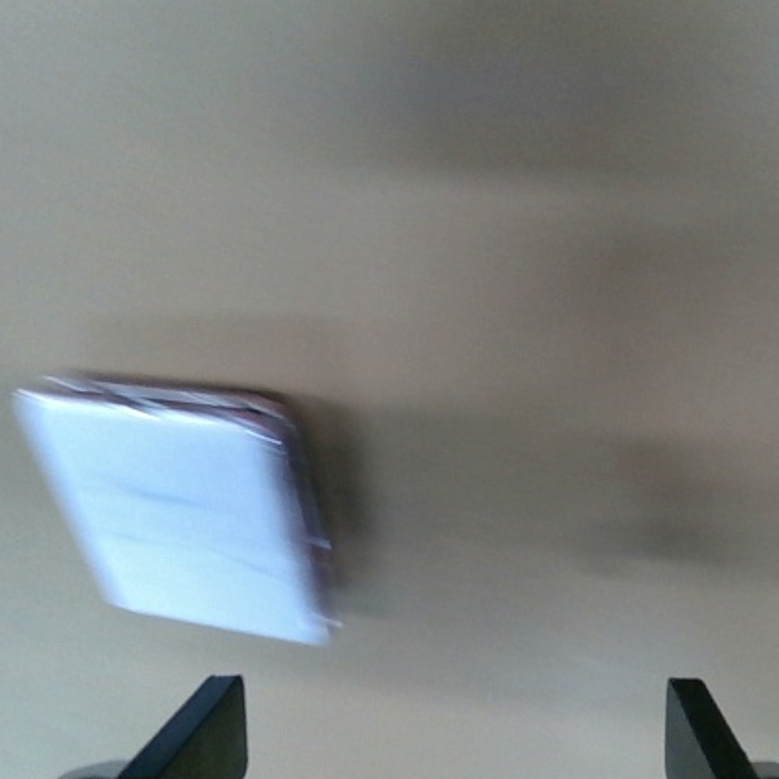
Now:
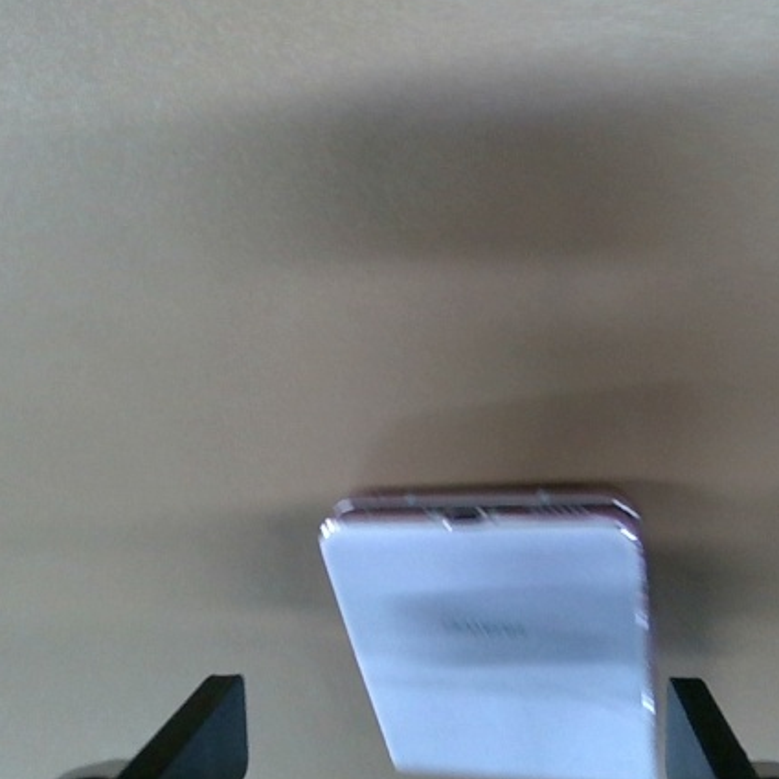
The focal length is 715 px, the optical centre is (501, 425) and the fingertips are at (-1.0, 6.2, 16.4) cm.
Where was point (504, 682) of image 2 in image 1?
[190, 546]
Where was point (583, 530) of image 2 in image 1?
[230, 425]
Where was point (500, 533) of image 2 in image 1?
[166, 424]
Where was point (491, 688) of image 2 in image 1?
[182, 549]
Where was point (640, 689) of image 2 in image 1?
[290, 562]
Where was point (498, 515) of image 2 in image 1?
[163, 408]
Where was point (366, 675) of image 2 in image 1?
[74, 525]
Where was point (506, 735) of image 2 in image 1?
[201, 591]
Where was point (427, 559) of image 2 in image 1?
[108, 437]
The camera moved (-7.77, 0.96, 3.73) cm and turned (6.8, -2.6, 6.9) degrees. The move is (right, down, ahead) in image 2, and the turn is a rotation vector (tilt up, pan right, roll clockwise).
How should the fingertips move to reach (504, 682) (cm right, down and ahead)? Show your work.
In image 1: (190, 546)
Lens distortion: small
Corrected for the turn = (190, 546) rotated by (-6.8, 2.6, -6.9) degrees = (241, 668)
Parallax in x = 241 - 504 = -263 px
Pixels from centre = 241 - 501 = -260 px
Depth = (focal length × move right - pixels from centre × move ahead) / parallax = (715 × (-7.77) - (-260) × 3.73) / (-263) = (-5555.55 - (-969.8)) / (-263) = -4585.75 / (-263) = 17.4 cm
Right of the camera = (x - centre x) × depth / focal length = (504 - 501) × 17.4 / 715 = 0.1 cm
Down from the camera = (y - centre y) × depth / focal length = (682 - 425) × 17.4 / 715 = 6.3 cm
Offset = (right, down, depth) - fingertips = (0.1, 6.3, 17.4) - (-1.0, 6.2, 16.4) = (1.1, 0.1, 1.0) cm
Between the fingers? maybe
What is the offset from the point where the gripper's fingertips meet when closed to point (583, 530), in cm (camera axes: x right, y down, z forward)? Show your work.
In image 1: (230, 425)
Lens distortion: small
Corrected for the turn = (230, 425) rotated by (-6.8, 2.6, -6.9) degrees = (271, 540)
Parallax in x = 271 - 583 = -312 px
Pixels from centre = 271 - 501 = -230 px
Depth = (focal length × move right - pixels from centre × move ahead) / parallax = (715 × (-7.77) - (-230) × 3.73) / (-312) = (-5555.55 - (-857.9)) / (-312) = -4697.65 / (-312) = 15.1 cm
Right of the camera = (x - centre x) × depth / focal length = (583 - 501) × 15.1 / 715 = 1.7 cm
Down from the camera = (y - centre y) × depth / focal length = (530 - 425) × 15.1 / 715 = 2.2 cm
Offset = (right, down, depth) - fingertips = (1.7, 2.2, 15.1) - (-1.0, 6.2, 16.4) = (2.7, -4.0, -1.3) cm
Between the fingers? no
